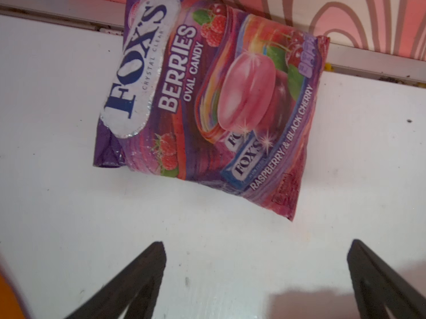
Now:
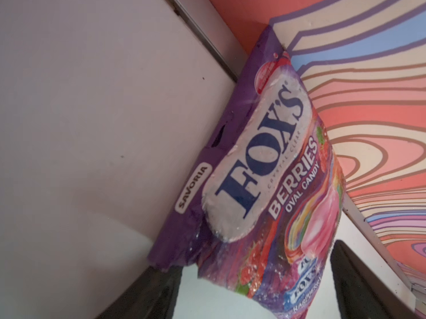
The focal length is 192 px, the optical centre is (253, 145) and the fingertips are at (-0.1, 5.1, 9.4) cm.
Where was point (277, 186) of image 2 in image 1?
[157, 85]
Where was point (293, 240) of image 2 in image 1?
[206, 122]
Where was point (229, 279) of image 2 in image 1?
[150, 165]
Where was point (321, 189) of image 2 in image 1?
[217, 64]
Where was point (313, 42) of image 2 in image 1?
out of view
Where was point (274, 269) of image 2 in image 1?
[196, 152]
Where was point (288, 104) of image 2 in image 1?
[149, 17]
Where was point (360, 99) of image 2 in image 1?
out of view
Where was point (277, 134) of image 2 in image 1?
[138, 47]
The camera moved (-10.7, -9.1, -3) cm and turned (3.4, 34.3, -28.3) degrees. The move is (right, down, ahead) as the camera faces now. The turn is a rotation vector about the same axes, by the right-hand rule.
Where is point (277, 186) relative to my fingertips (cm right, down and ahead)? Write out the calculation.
Match in image 1: (157, 85)
Lens distortion: small
Without the rotation = (157, 85) rotated by (-3.4, -34.3, 28.3) degrees = (15, -37)
Disparity in x = 15 - 277 = -262 px
Pixels from centre = 15 - 253 = -238 px
Depth = (focal length · move right - pixels from centre · move ahead) / disparity = (192 · (-10.7) - (-238) · (-3)) / (-262) = (-2054.4 - 714) / (-262) = -2768.4 / (-262) = 10.6 cm
Right of the camera = (x - centre x) · depth / focal length = (277 - 253) · 10.6 / 192 = 1.3 cm
Down from the camera = (y - centre y) · depth / focal length = (186 - 145) · 10.6 / 192 = 2.3 cm
Offset = (right, down, depth) - fingertips = (1.3, 2.3, 10.6) - (-0.1, 5.1, 9.4) = (1.4, -2.8, 1.2) cm
Between the fingers? no
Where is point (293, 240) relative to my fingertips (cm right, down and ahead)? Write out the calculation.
Match in image 1: (206, 122)
Lens distortion: small
Without the rotation = (206, 122) rotated by (-3.4, -34.3, 28.3) degrees = (73, 64)
Disparity in x = 73 - 293 = -220 px
Pixels from centre = 73 - 253 = -180 px
Depth = (focal length · move right - pixels from centre · move ahead) / disparity = (192 · (-10.7) - (-180) · (-3)) / (-220) = (-2054.4 - 540) / (-220) = -2594.4 / (-220) = 11.8 cm
Right of the camera ≈ 2.4 cm
Down from the camera ≈ 5.5 cm
Offset = (right, down, depth) - fingertips = (2.4, 5.5, 11.8) - (-0.1, 5.1, 9.4) = (2.5, 0.4, 2.4) cm
Between the fingers? no
